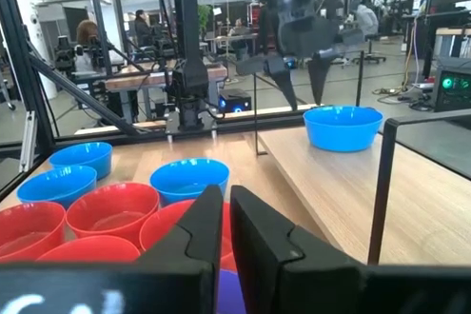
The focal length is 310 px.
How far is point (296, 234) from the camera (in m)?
0.069
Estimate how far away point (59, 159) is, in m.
0.581
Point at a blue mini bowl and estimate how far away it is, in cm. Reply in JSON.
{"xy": [81, 153], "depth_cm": 60.1}
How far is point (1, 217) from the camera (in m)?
0.393
